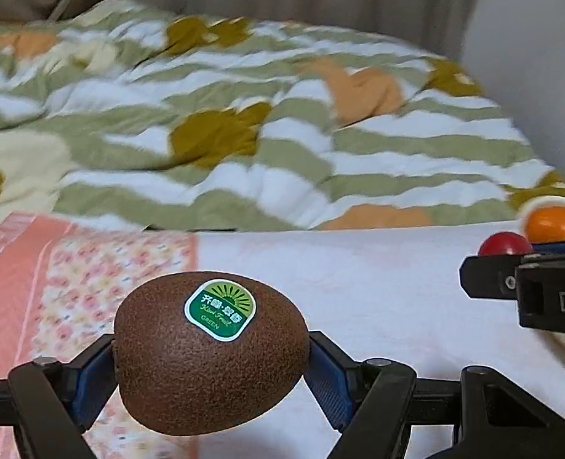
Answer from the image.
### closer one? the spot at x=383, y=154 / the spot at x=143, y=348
The spot at x=143, y=348

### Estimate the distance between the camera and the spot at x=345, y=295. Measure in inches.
Roughly 13 inches

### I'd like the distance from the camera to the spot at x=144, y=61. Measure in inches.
Roughly 37 inches

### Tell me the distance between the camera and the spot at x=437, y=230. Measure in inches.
Roughly 16 inches

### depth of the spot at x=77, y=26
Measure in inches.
Roughly 39 inches

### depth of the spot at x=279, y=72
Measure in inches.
Roughly 37 inches

